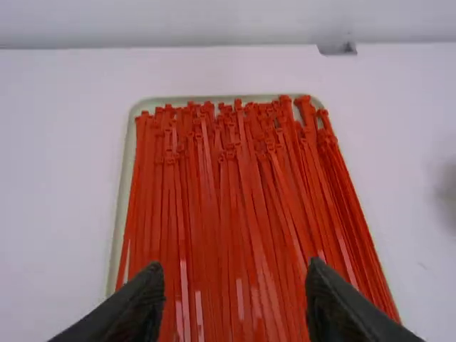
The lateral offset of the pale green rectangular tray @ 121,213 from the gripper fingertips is 120 millimetres to the left.
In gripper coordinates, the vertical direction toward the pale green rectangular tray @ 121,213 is down.
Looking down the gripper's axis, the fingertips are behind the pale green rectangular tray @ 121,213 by 175 millimetres.
